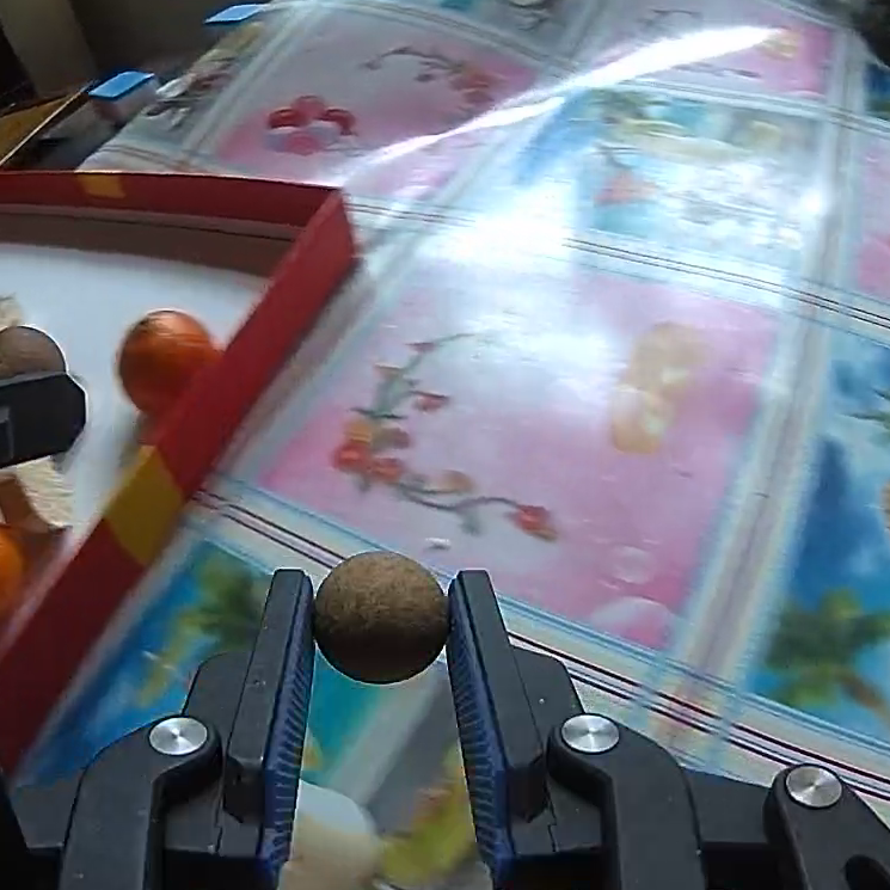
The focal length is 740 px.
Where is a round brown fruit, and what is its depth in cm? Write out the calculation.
Pixel: (376, 605)
Endpoints: (380, 551), (380, 682)
Apparent size = 682 - 551 = 131 px
Real size ≈ 2.2 cm
Depth = focal length × real size / apparent size = 740 × 2.2 / 131 = 12.4 cm
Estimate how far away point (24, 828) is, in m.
0.065
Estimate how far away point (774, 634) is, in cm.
15.1
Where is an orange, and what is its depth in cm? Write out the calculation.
Pixel: (165, 351)
Endpoints: (126, 395), (194, 319)
Apparent size = √((194 - 126)² + (395 - 319)²) = 102 px
Real size ≈ 3.3 cm
Depth = focal length × real size / apparent size = 740 × 3.3 / 102 = 23.9 cm
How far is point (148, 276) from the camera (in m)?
0.300
